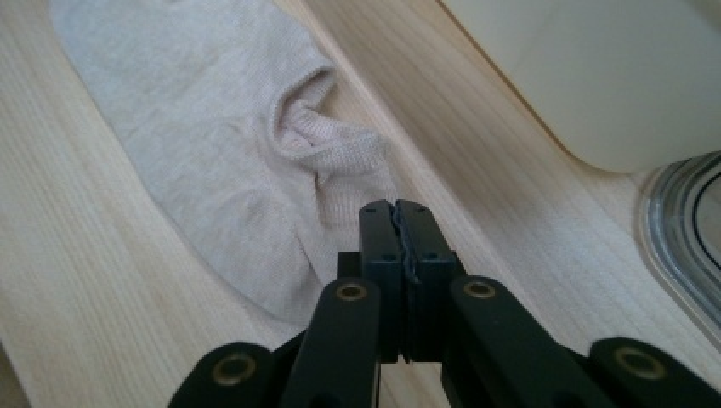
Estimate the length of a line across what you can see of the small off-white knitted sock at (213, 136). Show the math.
Physical size ≈ 8.5 cm
Opposite edges: (145, 183), (326, 61)
Apparent size = √((326 − 145)² + (183 − 61)²) = 218 px
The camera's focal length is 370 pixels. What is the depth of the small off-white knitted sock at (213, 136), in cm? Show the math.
Distance from the camera = focal length × physical size ÷ apparent size = 370 × 8.5 ÷ 218 = 14.4 cm
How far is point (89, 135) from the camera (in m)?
0.148
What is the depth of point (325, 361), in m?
0.044
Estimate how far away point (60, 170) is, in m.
0.146
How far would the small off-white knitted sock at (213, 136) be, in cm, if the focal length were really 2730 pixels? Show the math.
Distance from the camera = focal length × physical size ÷ apparent size = 2730 × 8.5 ÷ 218 = 106.4 cm
